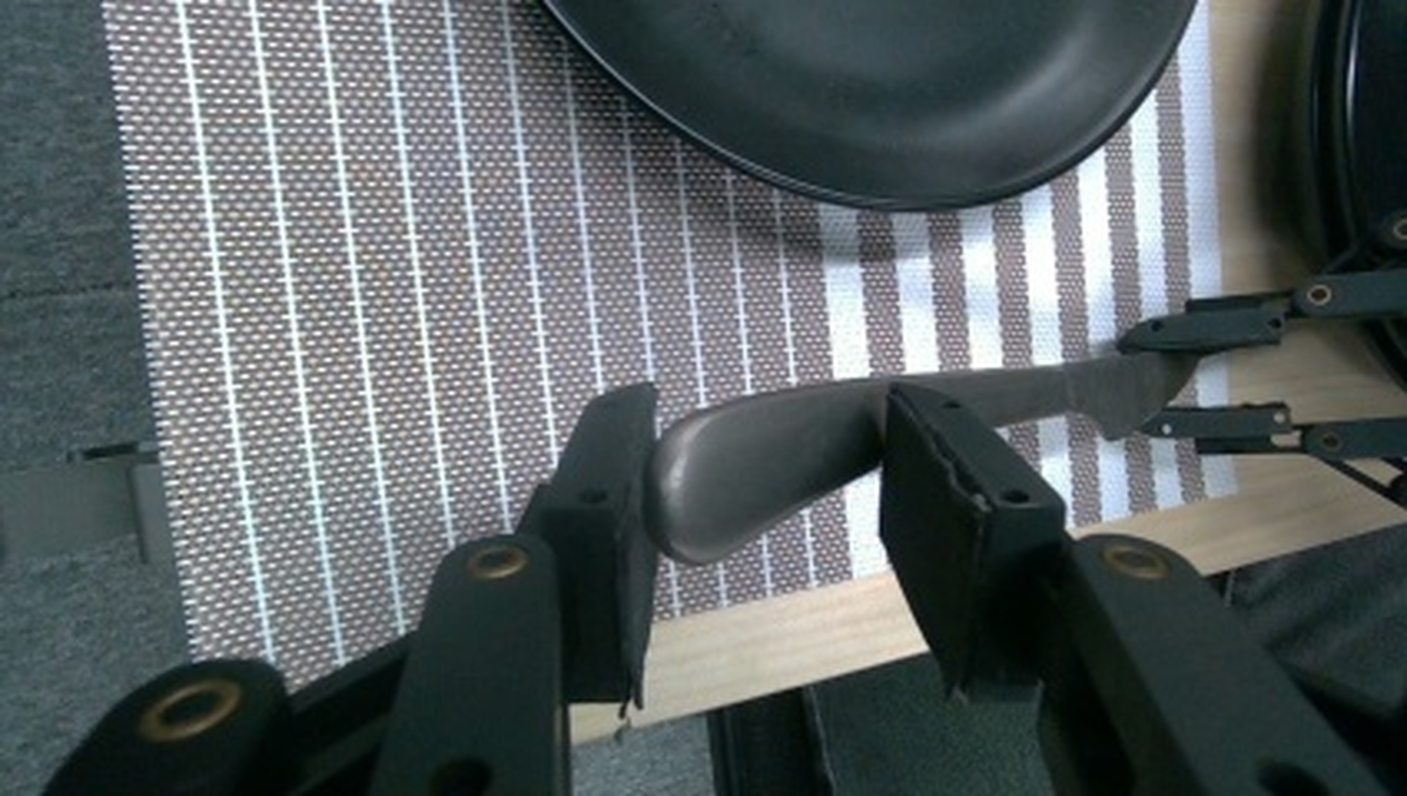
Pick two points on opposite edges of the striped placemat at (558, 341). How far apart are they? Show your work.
True size ≈ 25.3 cm
Edge pixels: (150, 341), (1110, 341)
Size in the image = 1110 - 150 = 960 px
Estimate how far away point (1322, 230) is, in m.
0.220
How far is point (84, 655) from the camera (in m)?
0.673
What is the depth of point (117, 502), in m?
0.167
